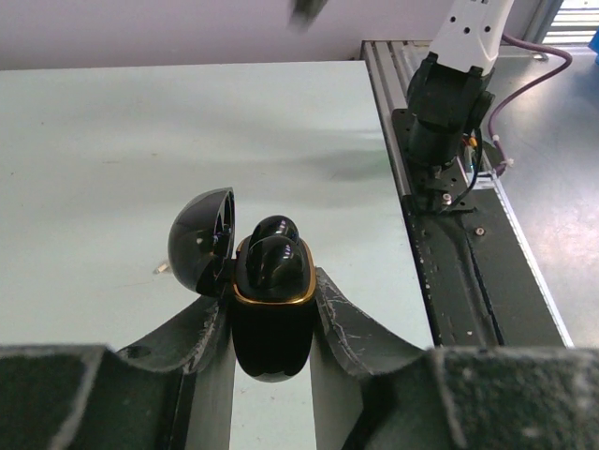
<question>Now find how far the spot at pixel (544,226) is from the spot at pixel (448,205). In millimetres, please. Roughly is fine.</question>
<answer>114</answer>
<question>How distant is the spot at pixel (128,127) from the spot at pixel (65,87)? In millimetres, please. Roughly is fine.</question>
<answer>177</answer>
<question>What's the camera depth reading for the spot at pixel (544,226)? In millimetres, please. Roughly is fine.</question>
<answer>490</answer>
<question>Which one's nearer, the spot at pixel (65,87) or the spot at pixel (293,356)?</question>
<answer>spot at pixel (293,356)</answer>
